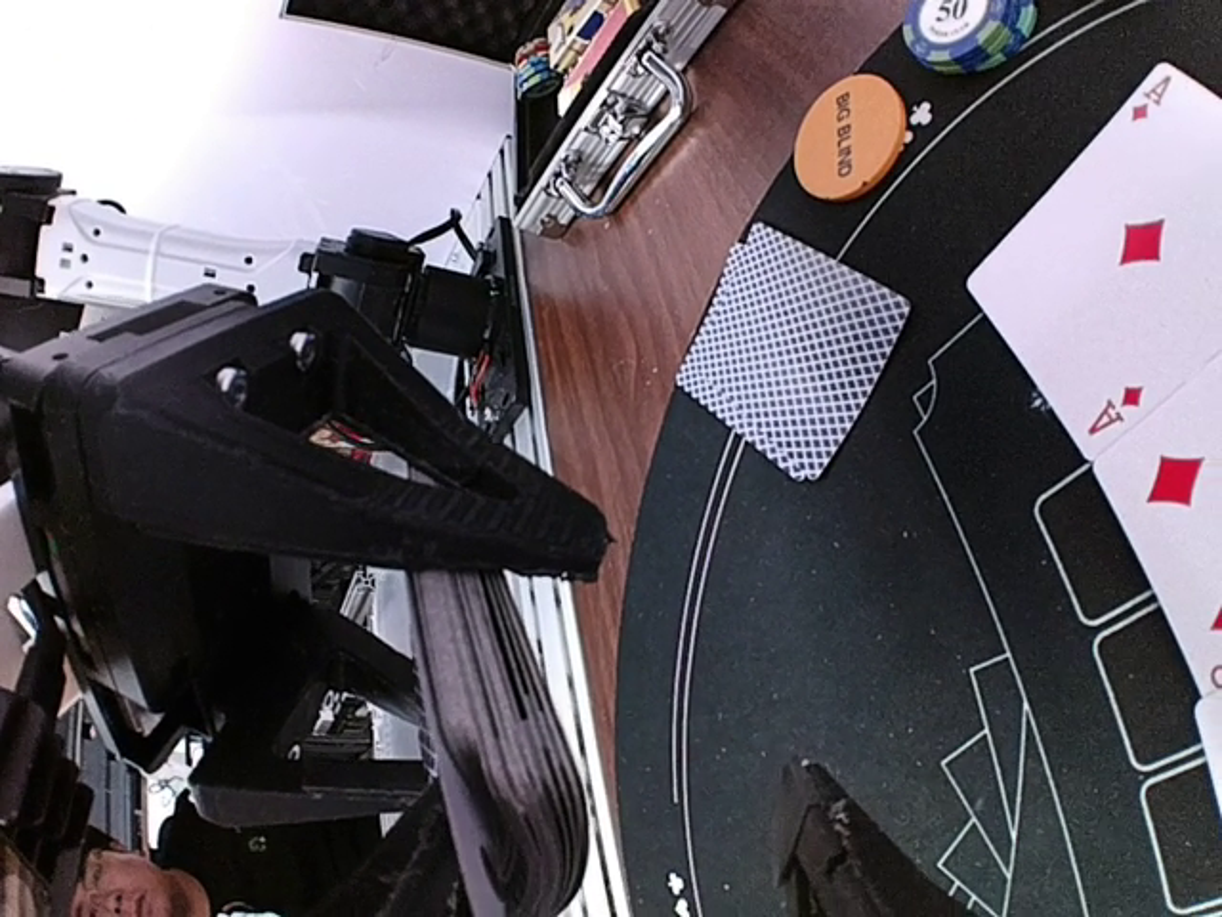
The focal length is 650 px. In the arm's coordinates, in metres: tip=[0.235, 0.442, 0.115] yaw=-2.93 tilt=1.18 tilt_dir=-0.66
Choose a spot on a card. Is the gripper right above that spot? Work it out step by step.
Card: at (1100, 287)
Where the gripper would land: (948, 737)
Error right in the picture ≈ 0.066 m
Error up in the picture ≈ 0.095 m
Picture right, in the arm's axes = (cos(yaw), sin(yaw)) = (cos(-2.93), sin(-2.93)) = (-0.978, -0.210)
Picture up, in the arm's axes = (-sin(yaw), cos(yaw)) = (0.210, -0.978)
Move = error right × picture right + error up × picture up = 0.066 × (-0.978, -0.210) + 0.095 × (0.210, -0.978) = (-0.045, -0.107) m
New position = tip + move = (0.235, 0.442) + (-0.045, -0.107) = (0.190, 0.335) m
Length of the move = √((-0.045)² + (-0.107)²) = 0.116 m
Lined up (within 0.02 m)? 0.116 ≥ 0.02, so no
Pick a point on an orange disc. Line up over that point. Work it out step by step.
Orange disc: at (850, 138)
Where the gripper would land: (948, 737)
Error right in the picture ≈ 0.013 m (as if seen from straight overhead; perspective puts the point's pixel left of the landing spot)
Error up in the picture ≈ 0.183 m
Picture right, in the arm's axes = (cos(yaw), sin(yaw)) = (cos(-2.93), sin(-2.93)) = (-0.978, -0.210)
Picture up, in the arm's axes = (-sin(yaw), cos(yaw)) = (0.210, -0.978)
Move = error right × picture right + error up × picture up = 0.013 × (-0.978, -0.210) + 0.183 × (0.210, -0.978) = (0.026, -0.182) m
New position = tip + move = (0.235, 0.442) + (0.026, -0.182) = (0.261, 0.260) m
Length of the move = √(0.026² + (-0.182)²) = 0.184 m
Lined up before moving (within 0.02 m)? 0.184 ≥ 0.02, so no
